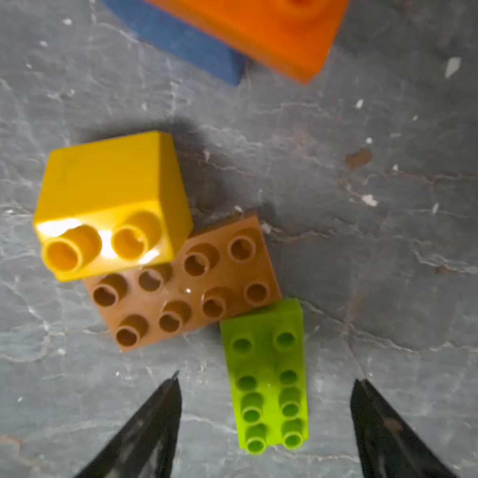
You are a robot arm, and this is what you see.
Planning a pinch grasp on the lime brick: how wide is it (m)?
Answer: Roughly 0.030 m.
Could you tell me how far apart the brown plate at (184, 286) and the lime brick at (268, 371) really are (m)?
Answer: Roughly 0.046 m.
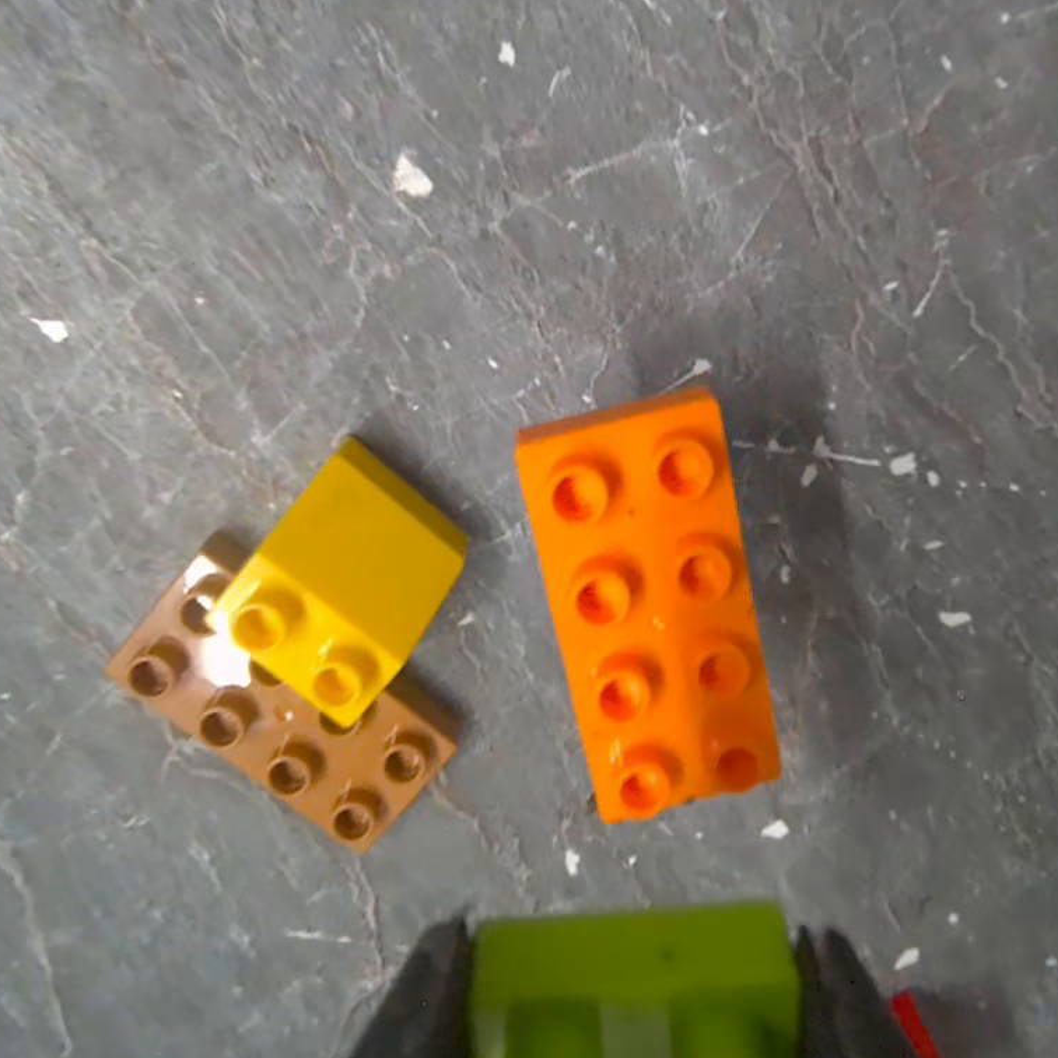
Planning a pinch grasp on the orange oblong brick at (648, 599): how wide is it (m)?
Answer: Roughly 0.031 m.
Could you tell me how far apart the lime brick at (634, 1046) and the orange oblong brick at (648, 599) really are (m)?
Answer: Roughly 0.068 m.
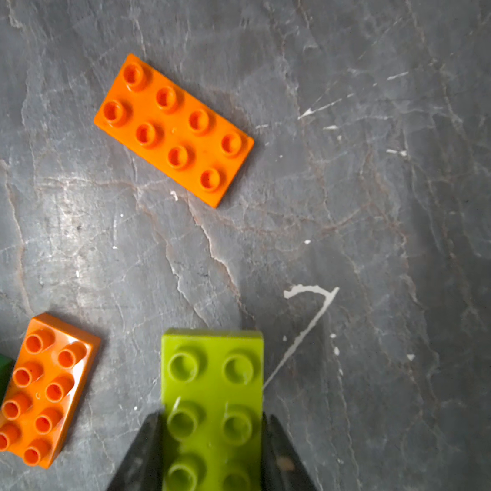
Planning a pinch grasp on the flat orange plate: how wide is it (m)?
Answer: Roughly 0.032 m.
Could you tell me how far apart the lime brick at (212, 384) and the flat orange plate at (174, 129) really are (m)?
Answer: Roughly 0.095 m.
